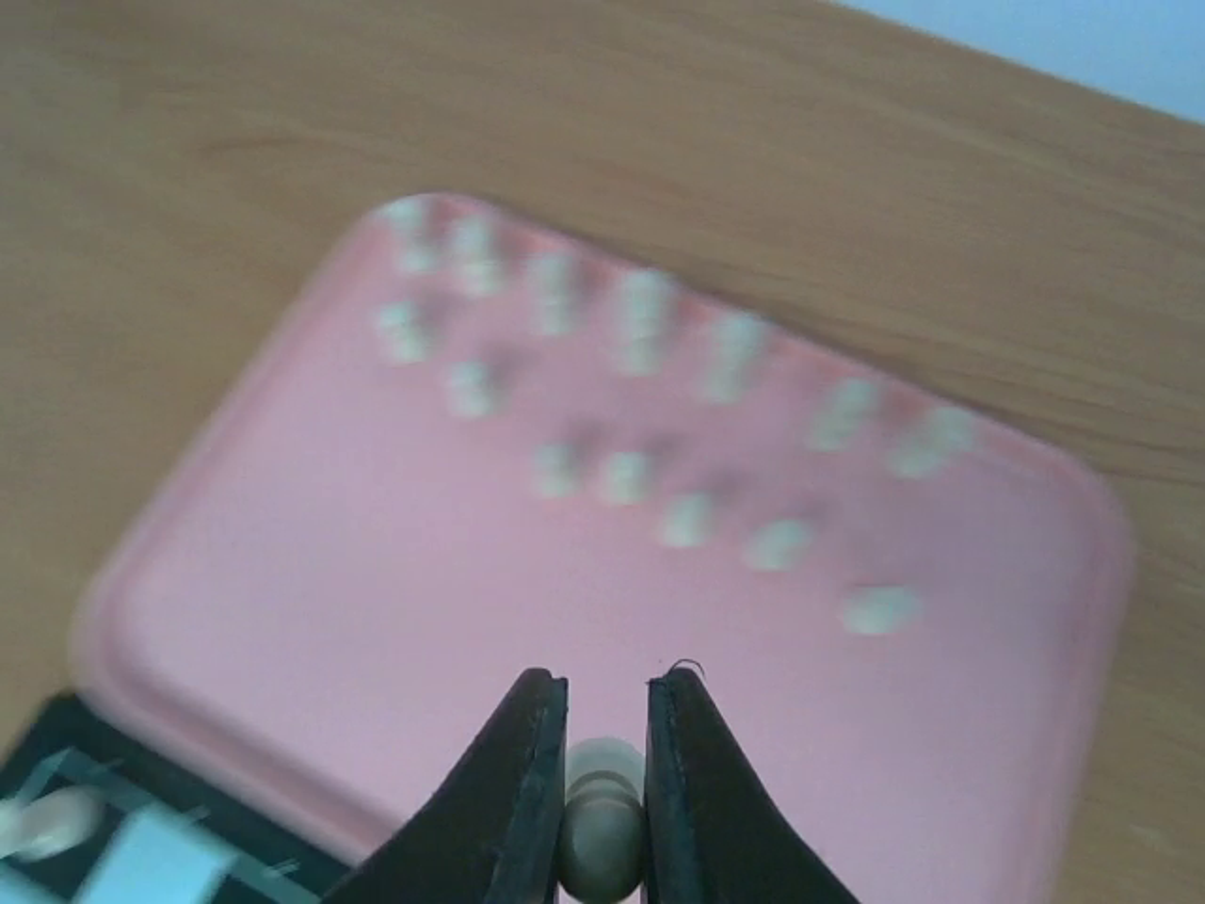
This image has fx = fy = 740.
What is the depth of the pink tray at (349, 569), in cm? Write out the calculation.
Physical span ≈ 31.8 cm
Opposite edges: (204, 435), (1068, 813)
Apparent span = √((1068 − 204)² + (813 − 435)²) = 943 px
Depth = focal length × physical span / apparent span = 740 × 31.8 / 943 = 25.0 cm
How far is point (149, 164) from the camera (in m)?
0.321
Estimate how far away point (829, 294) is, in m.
0.301
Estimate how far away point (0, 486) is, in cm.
26.9
